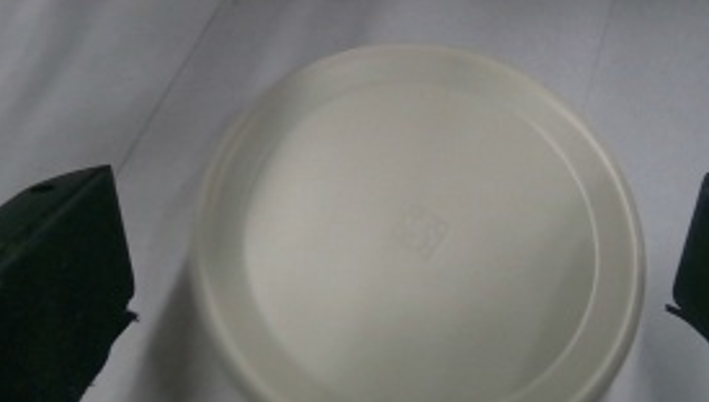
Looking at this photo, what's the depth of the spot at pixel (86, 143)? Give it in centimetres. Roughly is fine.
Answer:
The camera is 13cm from the spot at pixel (86, 143).
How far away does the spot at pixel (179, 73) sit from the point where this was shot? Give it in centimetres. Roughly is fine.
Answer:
It's about 14cm away.
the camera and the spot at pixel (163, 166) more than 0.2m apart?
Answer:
No
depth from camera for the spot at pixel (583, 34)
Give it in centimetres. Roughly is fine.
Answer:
Roughly 15cm from the viewpoint.
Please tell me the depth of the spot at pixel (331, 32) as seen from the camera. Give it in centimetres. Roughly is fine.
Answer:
14cm or so.
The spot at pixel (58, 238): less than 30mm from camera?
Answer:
No
